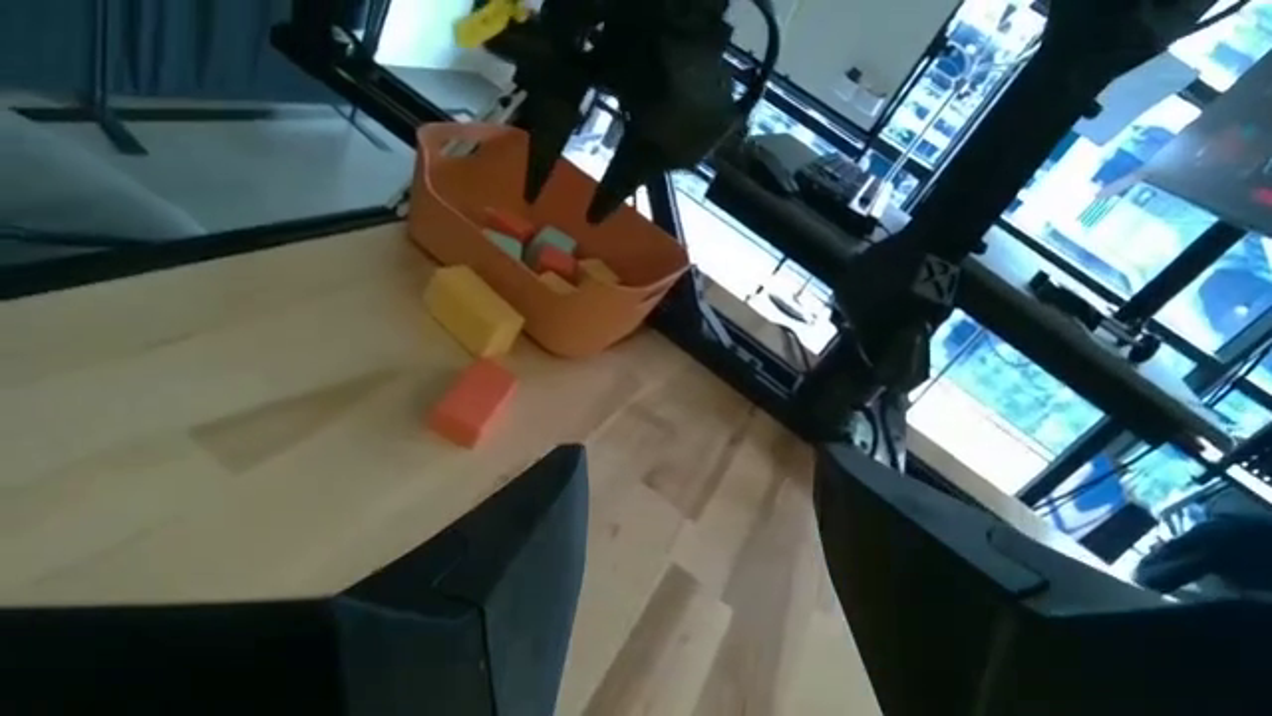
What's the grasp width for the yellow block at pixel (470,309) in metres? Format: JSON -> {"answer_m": 0.039}
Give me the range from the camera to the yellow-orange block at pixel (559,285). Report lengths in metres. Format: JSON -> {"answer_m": 0.446}
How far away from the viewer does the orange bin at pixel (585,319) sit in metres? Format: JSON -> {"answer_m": 0.446}
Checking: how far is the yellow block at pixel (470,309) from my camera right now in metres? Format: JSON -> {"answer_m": 0.411}
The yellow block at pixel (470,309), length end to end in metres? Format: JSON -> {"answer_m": 0.066}
